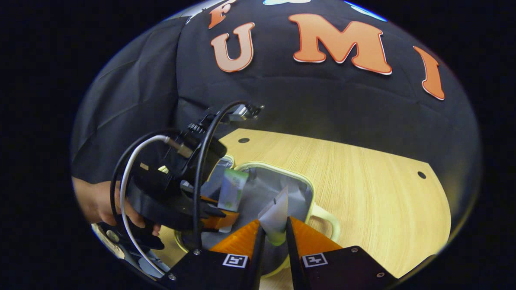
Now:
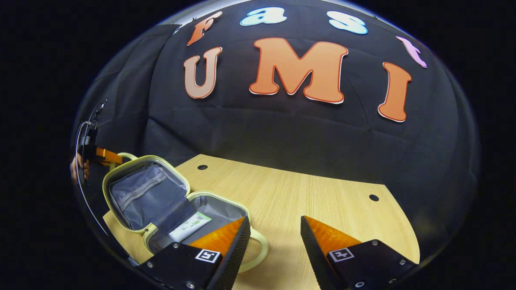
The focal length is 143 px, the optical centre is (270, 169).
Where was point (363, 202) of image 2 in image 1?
[413, 179]
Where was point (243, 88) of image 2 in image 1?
[286, 57]
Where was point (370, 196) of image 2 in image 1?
[418, 173]
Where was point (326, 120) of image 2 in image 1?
[376, 90]
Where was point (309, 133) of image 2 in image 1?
[360, 103]
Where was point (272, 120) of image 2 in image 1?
[321, 88]
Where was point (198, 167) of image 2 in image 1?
[239, 141]
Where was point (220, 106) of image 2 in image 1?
[261, 76]
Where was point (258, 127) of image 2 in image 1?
[305, 96]
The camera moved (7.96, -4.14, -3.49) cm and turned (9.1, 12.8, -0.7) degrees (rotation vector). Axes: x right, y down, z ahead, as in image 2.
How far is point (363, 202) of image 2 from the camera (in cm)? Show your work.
In image 1: (413, 179)
Lens distortion: too large to triangulate
Estimated depth ≈ 48.6 cm
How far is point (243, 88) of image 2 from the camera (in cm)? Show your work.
In image 1: (286, 57)
Lens distortion: too large to triangulate
Estimated depth ≈ 48.1 cm
